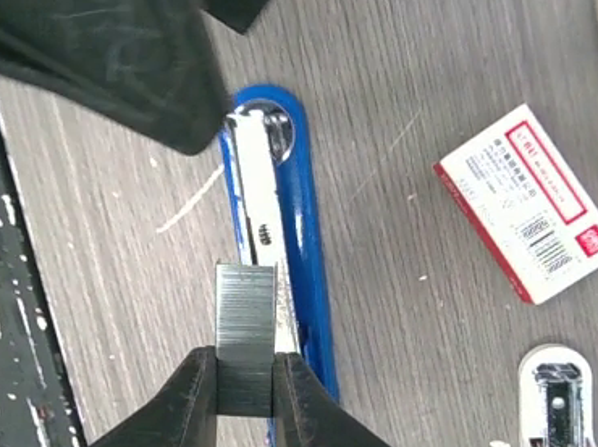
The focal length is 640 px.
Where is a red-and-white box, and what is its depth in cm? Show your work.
Location: (509, 176)
Edge pixels: (480, 135), (577, 279)
Span in pixels = sqrt((577 - 480)**2 + (279 - 135)**2) = 174 px
Actual span ~ 6.7 cm
Depth = focal length * actual span / span in pixels = 640 * 6.7 / 174 = 24.6 cm
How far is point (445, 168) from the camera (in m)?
0.245
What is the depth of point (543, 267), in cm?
24.3
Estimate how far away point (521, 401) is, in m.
0.263
